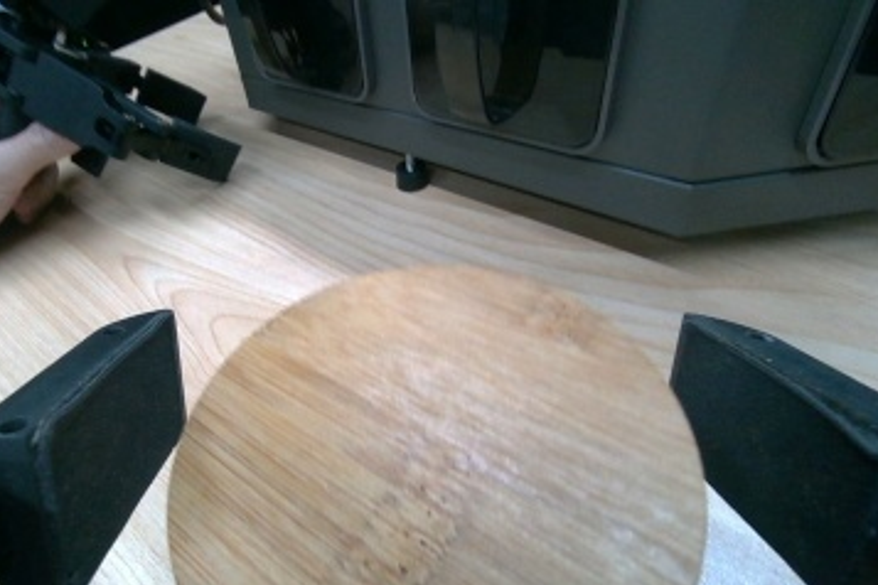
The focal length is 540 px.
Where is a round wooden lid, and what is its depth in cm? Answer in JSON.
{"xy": [439, 443], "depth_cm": 7.4}
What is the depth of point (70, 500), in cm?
6.3
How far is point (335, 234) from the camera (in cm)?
25.1
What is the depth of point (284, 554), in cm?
6.8
